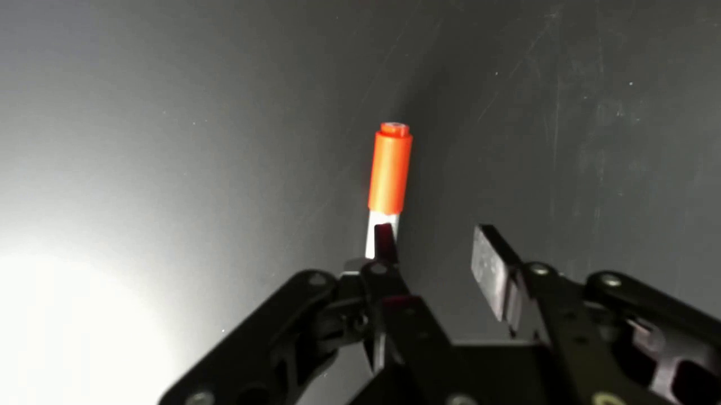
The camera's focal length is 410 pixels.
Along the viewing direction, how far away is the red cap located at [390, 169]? Around 8.8 in
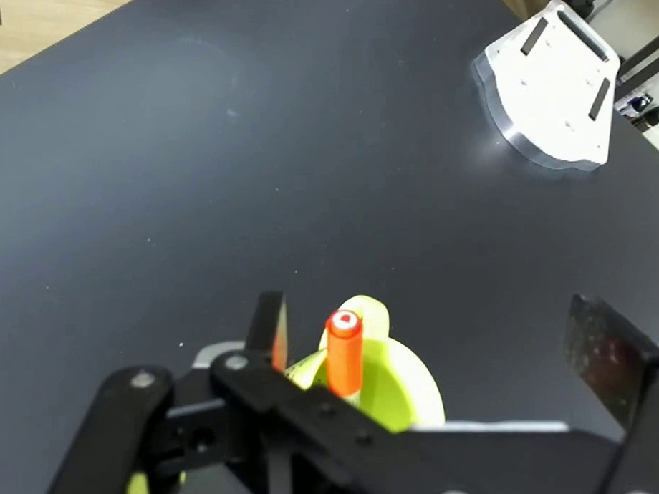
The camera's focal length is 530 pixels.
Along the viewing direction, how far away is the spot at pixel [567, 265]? Around 21.0 in
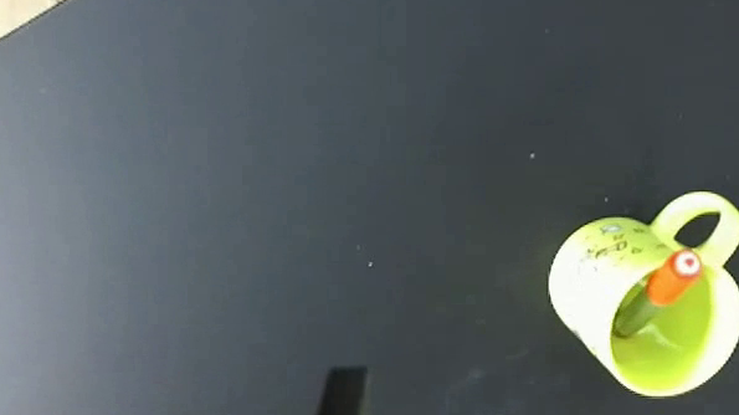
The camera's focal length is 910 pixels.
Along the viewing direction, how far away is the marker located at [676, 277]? Around 18.4 in
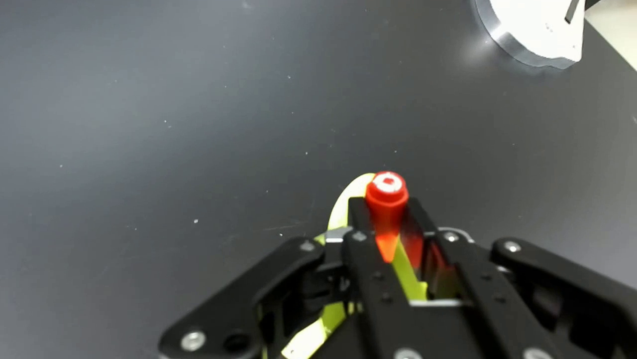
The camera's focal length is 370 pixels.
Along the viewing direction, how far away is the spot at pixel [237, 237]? Around 10.0 in
